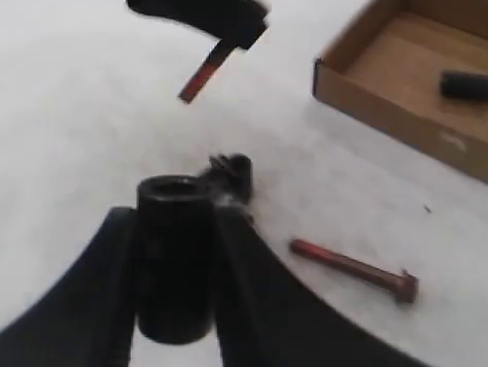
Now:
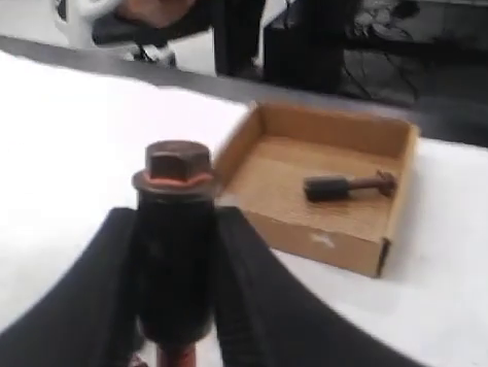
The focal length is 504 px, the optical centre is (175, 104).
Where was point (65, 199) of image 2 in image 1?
[179, 44]
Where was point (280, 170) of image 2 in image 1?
[416, 55]
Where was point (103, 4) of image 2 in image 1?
out of view
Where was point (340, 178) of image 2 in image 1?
[486, 78]
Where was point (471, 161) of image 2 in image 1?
out of view
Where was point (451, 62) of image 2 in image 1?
out of view
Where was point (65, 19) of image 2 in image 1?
out of view
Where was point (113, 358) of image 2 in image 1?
on the gripper
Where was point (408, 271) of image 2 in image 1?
out of view
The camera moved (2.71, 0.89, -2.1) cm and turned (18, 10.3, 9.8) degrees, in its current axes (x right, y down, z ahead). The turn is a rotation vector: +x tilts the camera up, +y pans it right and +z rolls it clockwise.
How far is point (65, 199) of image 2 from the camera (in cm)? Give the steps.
Match in image 1: (179, 44)
Lens distortion: small
With the camera's turn undone = (179, 44) rotated by (-18, -10.3, -9.8) degrees = (90, 212)
Disparity in x = 90 - 65 = 25 px
Pixels from centre = 90 - 175 = -85 px
Depth = (focal length · move right - pixels from centre · move ahead) / disparity = (504 · 2.71 - (-85) · (-2.1)) / 25 = (1365.84 - 178.5) / 25 = 1187.34 / 25 = 47.5 cm
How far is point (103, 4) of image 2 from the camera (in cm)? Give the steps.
Match in image 1: out of view, so can't triangulate
Depth by eye ≈ 149.1 cm
